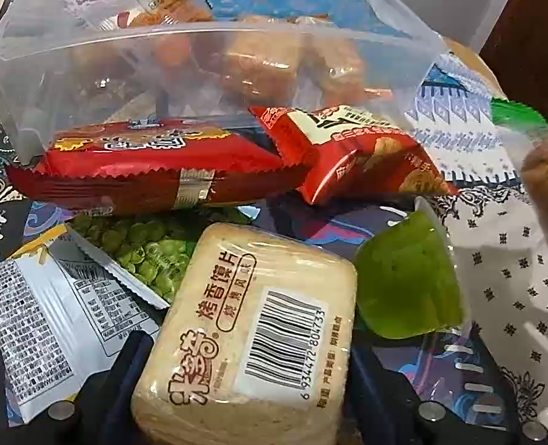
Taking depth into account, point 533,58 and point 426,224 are 2085 mm apart.
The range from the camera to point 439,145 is 248 mm.
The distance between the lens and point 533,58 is 1476 mm.
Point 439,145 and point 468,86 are 128 mm apart.
